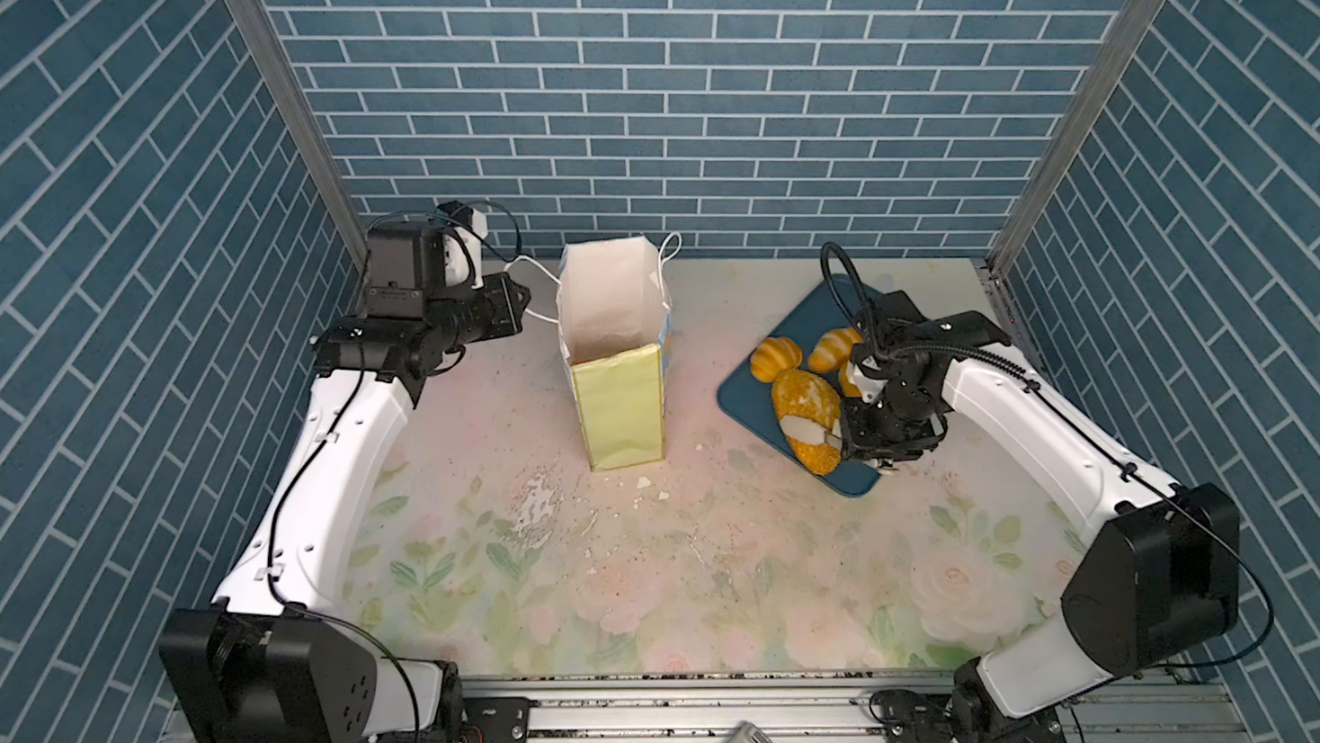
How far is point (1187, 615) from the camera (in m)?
0.454
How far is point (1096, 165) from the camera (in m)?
1.019
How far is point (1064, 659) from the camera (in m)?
0.532
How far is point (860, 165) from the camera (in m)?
1.120
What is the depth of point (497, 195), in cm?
117.5
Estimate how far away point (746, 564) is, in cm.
88.6
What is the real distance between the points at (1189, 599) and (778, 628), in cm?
47.4
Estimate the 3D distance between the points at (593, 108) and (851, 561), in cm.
76.7
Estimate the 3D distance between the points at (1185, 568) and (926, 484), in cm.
49.1
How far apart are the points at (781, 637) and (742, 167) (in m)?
0.722
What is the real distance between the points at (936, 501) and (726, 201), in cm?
59.9
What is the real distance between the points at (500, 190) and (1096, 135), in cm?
97.1
